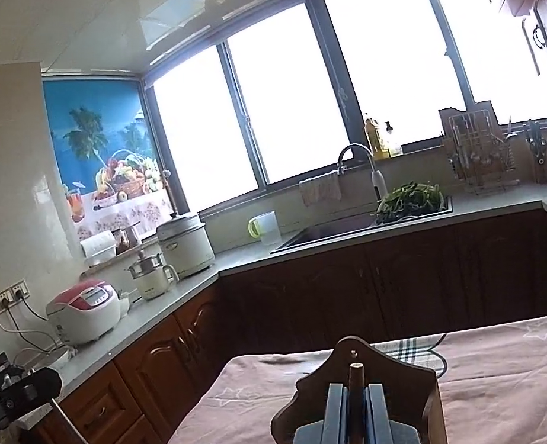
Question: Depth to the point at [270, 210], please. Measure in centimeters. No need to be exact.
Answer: 214 centimeters.

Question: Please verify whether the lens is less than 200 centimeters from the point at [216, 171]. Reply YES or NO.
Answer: NO.

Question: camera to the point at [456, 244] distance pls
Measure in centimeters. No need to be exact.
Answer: 121 centimeters.

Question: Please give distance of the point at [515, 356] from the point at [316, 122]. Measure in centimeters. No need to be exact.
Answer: 189 centimeters.

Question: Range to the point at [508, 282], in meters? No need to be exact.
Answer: 1.13 meters.

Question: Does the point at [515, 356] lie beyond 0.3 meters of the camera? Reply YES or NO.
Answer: YES.

